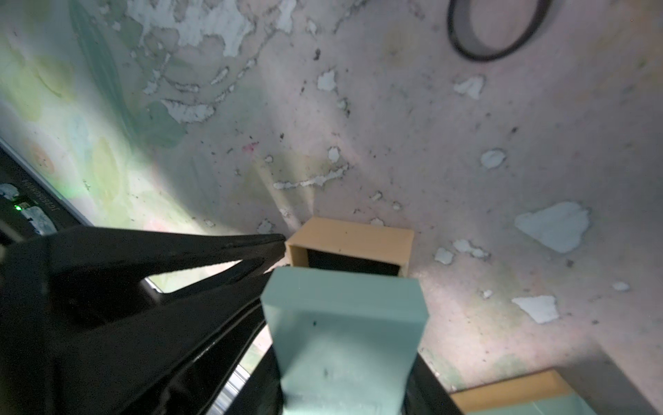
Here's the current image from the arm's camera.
what depth is the spot at pixel 455,54 at
(Unit: centimeters)

7.3 cm or so.

Depth reading at the spot at pixel 107,143? (Unit: centimeters)

Estimated at 15.1 cm.

Of the spot at pixel 451,329 and the spot at pixel 196,345, which is a longer way from the camera?

The spot at pixel 451,329 lies farther out.

Find the distance between the spot at pixel 492,68 and the camera. (Unit: centimeters)

The spot at pixel 492,68 sits about 7.2 cm away.

Measure the straight-line distance from the spot at pixel 107,143 to the spot at pixel 451,329. (Unit: centimeters)

Estimated: 23.0 cm.

Estimate how far from the lens the spot at pixel 292,171 is. (Unit: centimeters)

Depth: 11.1 cm.

what depth is the spot at pixel 408,204 at
(Unit: centimeters)

Approximately 9.8 cm.

The spot at pixel 492,68 to the spot at pixel 455,54, how far? (Unit: centimeters)

About 1.2 cm, straight-line.

